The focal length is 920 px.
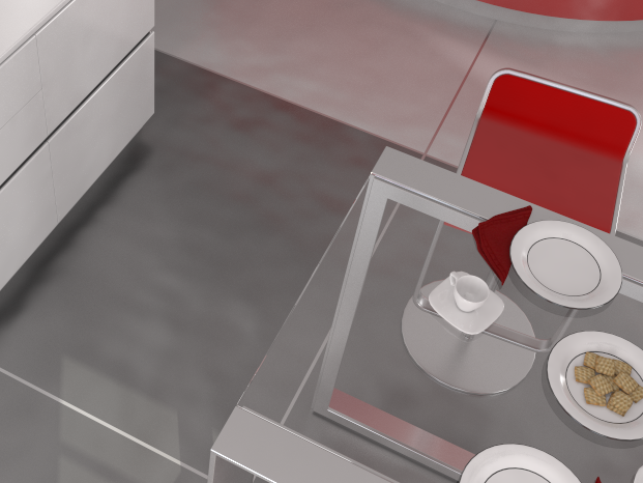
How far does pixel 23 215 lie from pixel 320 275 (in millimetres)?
1247

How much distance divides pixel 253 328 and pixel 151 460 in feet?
1.73

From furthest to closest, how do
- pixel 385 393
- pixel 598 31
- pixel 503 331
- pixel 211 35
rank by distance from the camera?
pixel 598 31 > pixel 211 35 > pixel 503 331 > pixel 385 393

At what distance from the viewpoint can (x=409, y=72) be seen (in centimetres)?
372

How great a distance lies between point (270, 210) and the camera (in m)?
3.15

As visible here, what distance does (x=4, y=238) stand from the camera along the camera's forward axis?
257cm

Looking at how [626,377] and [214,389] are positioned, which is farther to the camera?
[214,389]

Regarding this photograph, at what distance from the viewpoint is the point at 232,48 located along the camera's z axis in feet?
12.0

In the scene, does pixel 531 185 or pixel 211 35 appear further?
pixel 211 35

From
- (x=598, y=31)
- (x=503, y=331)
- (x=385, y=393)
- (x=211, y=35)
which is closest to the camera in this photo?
(x=385, y=393)

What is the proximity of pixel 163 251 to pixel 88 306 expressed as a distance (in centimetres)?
32

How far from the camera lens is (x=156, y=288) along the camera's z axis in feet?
9.45

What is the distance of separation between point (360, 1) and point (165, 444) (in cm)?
223

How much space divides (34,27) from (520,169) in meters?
1.29

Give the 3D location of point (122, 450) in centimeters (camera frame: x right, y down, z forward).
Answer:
(-55, 57, 253)

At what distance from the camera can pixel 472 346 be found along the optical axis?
1.68m

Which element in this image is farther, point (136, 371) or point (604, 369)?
point (136, 371)

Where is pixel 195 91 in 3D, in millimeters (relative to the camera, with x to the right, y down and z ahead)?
(-485, -575, 3479)

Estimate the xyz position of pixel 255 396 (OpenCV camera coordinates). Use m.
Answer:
(-0.11, 0.26, 1.56)

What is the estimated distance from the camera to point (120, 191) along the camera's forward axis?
3111mm

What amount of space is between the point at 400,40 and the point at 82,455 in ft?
7.17

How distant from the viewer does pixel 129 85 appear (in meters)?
2.95

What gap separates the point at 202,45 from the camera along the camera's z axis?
12.0 ft
